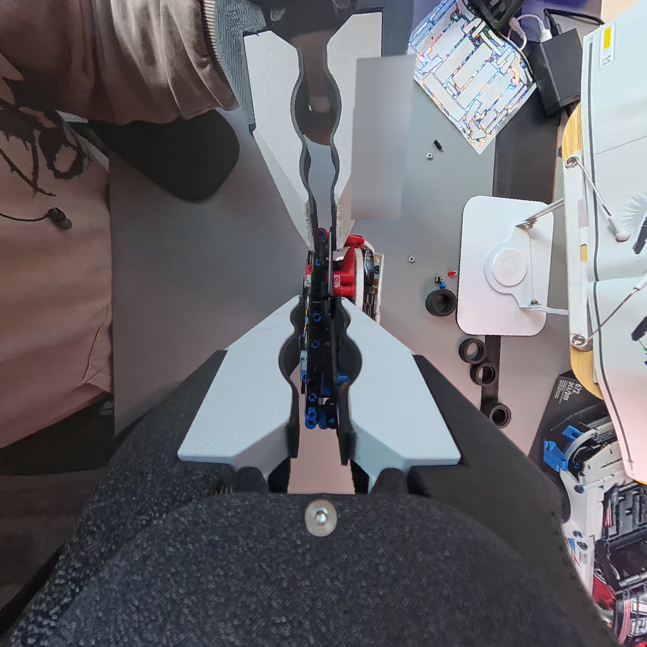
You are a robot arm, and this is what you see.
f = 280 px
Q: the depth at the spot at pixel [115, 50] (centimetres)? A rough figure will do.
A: 25
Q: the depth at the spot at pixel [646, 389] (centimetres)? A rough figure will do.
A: 27
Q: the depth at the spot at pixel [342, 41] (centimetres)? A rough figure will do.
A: 13
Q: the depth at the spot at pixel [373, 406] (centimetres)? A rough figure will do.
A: 8
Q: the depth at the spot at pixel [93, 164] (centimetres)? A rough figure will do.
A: 35
